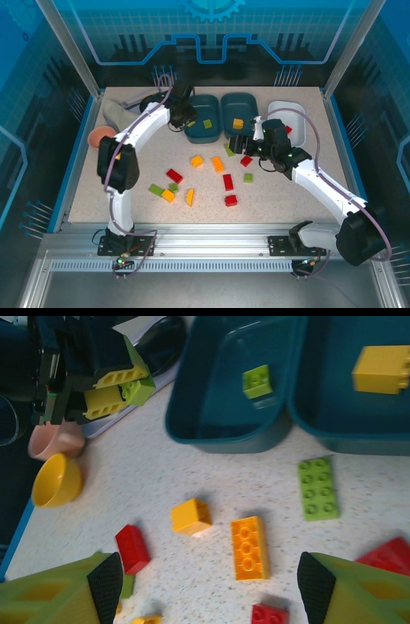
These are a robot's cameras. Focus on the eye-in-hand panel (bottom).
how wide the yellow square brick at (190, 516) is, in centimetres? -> 5.3
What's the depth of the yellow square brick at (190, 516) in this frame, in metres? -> 0.303
